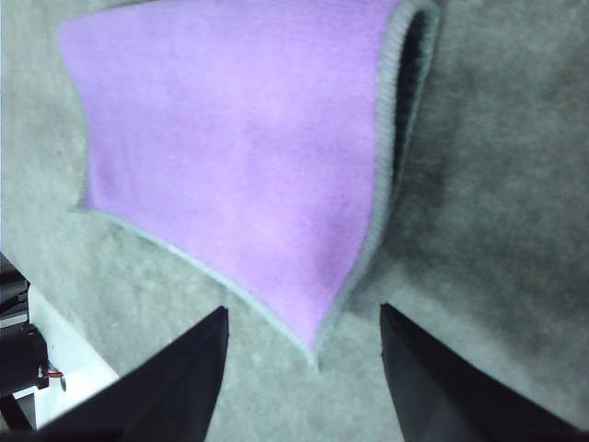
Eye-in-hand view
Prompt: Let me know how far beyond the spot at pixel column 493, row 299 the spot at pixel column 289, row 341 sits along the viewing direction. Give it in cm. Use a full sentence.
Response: Taking the spot at pixel column 493, row 299 as the reference, the spot at pixel column 289, row 341 is farther away by 6.3 centimetres.

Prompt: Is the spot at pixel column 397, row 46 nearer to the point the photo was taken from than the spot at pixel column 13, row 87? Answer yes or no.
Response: yes

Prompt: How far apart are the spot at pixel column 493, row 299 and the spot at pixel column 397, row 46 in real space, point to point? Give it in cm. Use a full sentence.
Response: Measured point to point, the spot at pixel column 493, row 299 and the spot at pixel column 397, row 46 are 8.0 centimetres apart.

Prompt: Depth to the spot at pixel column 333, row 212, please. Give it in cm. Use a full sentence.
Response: The z-distance from the camera to the spot at pixel column 333, row 212 is 15.0 centimetres.

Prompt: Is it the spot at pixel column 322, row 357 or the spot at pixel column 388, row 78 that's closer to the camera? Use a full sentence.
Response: Of the spot at pixel column 322, row 357 and the spot at pixel column 388, row 78, the lower depth value goes to the spot at pixel column 388, row 78.

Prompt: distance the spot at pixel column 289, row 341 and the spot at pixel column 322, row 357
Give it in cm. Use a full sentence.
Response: The 3D distance between the spot at pixel column 289, row 341 and the spot at pixel column 322, row 357 comes to 2.0 centimetres.

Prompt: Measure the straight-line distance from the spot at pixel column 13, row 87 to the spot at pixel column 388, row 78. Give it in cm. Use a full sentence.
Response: The vector from the spot at pixel column 13, row 87 to the spot at pixel column 388, row 78 has a length of 41.3 centimetres.

